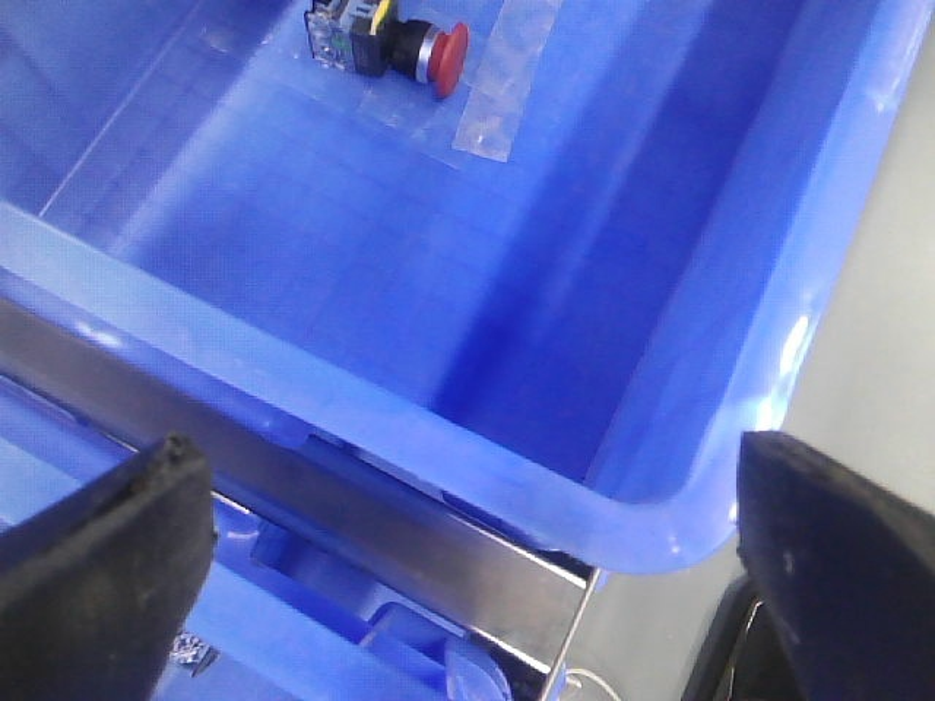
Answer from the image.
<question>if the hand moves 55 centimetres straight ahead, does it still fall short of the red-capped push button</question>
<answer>no</answer>
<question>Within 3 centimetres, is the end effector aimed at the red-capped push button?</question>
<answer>no</answer>
